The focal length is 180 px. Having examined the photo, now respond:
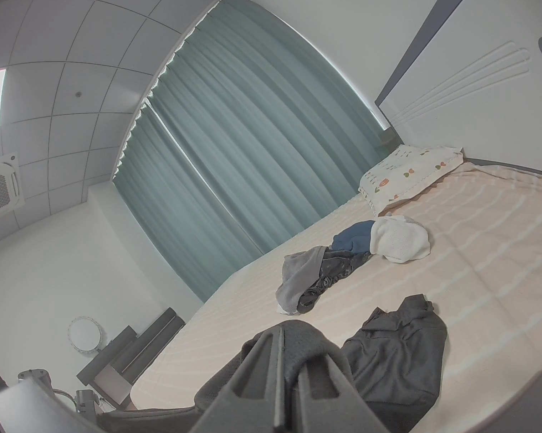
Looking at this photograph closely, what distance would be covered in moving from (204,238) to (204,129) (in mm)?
1292

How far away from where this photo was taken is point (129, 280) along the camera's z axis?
237.9cm

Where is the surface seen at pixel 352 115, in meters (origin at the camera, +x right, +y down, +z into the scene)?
(0.665, -0.859, 1.370)

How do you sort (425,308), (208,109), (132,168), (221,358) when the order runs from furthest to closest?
(132,168), (208,109), (221,358), (425,308)

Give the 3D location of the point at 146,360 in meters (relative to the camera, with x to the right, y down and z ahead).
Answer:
(-1.667, 1.824, 1.720)

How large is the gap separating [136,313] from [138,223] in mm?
1433

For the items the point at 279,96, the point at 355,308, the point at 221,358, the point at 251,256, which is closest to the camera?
the point at 355,308

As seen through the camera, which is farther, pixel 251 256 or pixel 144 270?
pixel 144 270

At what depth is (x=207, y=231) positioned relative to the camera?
2248 mm

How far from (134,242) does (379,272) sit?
3225 millimetres

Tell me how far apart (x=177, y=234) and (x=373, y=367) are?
106.43 inches

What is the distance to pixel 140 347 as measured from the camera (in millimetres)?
1777

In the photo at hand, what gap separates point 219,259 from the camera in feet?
7.638

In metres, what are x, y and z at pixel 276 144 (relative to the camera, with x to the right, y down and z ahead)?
(0.046, -0.665, 1.647)

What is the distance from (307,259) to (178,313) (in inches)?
108.77

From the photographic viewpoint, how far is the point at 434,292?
247 mm

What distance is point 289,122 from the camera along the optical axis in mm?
1552

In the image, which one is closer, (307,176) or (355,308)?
(355,308)

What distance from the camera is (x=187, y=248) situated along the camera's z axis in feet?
8.132

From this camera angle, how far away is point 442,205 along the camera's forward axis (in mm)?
424

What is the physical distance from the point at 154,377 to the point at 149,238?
2.496m

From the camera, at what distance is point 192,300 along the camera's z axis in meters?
2.714

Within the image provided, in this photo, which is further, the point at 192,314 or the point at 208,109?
the point at 192,314
